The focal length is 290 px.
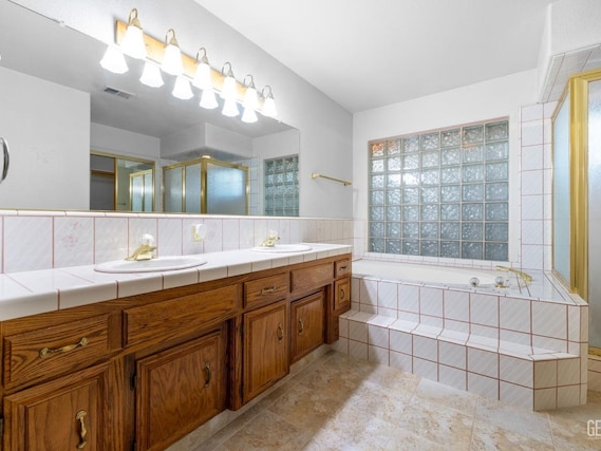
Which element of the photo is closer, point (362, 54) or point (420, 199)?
point (362, 54)

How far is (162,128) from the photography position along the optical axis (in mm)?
1605

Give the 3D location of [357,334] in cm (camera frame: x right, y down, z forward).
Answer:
(41, 79, 214)

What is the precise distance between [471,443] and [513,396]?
1.62ft

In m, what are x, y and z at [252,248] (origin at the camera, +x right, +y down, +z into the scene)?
(-0.33, 0.16, 2.00)

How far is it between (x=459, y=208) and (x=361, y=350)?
1.77 m

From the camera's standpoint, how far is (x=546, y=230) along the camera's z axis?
2523 mm

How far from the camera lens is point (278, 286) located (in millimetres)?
1538

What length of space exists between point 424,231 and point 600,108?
1583 mm

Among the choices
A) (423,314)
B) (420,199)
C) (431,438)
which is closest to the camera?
(431,438)

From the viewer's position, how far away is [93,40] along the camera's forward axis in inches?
51.0

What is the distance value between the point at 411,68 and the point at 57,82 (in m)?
2.50

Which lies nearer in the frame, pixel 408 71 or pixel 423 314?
pixel 423 314

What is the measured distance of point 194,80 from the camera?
1.70 metres

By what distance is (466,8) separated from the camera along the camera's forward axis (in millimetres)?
1850

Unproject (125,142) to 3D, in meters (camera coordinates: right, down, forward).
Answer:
(-0.89, -0.42, 1.46)

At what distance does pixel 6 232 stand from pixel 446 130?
337 cm

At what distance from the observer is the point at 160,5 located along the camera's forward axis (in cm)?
154

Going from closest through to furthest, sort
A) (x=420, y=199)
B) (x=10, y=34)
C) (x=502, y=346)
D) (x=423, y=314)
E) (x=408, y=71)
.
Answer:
1. (x=10, y=34)
2. (x=502, y=346)
3. (x=423, y=314)
4. (x=408, y=71)
5. (x=420, y=199)

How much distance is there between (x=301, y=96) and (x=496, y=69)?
1.68 m

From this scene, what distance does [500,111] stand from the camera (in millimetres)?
2711

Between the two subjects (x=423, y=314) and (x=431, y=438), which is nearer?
(x=431, y=438)

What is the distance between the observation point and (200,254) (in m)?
1.69
